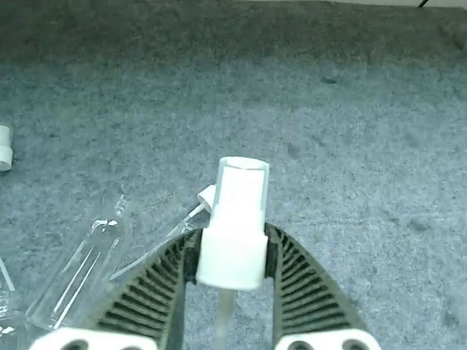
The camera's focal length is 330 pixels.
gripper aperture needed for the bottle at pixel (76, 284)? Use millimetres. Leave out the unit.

46

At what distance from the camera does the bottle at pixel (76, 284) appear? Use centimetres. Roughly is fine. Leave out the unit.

28

